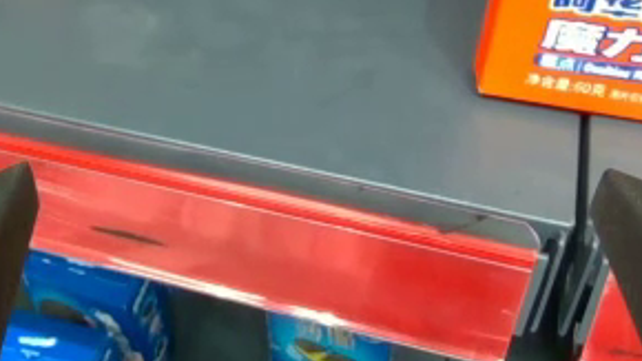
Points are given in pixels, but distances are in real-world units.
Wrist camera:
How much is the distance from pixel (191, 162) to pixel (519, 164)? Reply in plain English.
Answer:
My estimate is 10.3 cm.
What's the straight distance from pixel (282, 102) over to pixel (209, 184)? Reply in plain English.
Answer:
They're about 4.1 cm apart.
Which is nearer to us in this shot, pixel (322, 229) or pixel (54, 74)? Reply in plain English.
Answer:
The nearer one is pixel (322, 229).
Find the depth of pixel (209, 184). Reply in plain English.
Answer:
Approximately 22.5 cm.
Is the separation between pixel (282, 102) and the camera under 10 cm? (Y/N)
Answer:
N
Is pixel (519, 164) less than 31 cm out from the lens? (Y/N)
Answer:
Y
